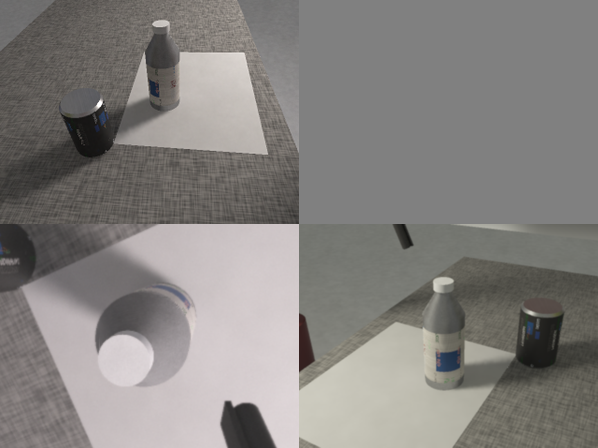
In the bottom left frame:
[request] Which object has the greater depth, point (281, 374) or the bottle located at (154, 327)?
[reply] Point (281, 374).
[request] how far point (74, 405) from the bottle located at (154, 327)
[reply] Approx. 8.8 inches.
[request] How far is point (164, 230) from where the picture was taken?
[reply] Approx. 14.4 inches.
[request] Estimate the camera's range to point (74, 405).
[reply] Approx. 16.5 inches.
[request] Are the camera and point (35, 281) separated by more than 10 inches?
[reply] Yep.
